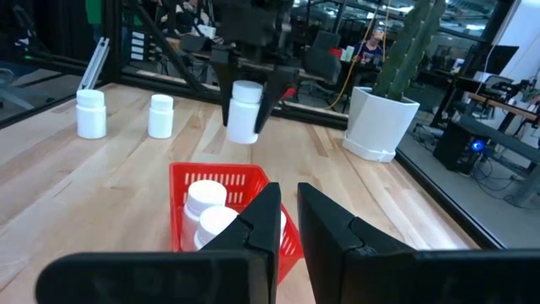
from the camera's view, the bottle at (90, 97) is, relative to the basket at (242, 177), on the left.
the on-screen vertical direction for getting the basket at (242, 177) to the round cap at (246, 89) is up
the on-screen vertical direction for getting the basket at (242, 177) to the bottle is up
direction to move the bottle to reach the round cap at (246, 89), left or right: right
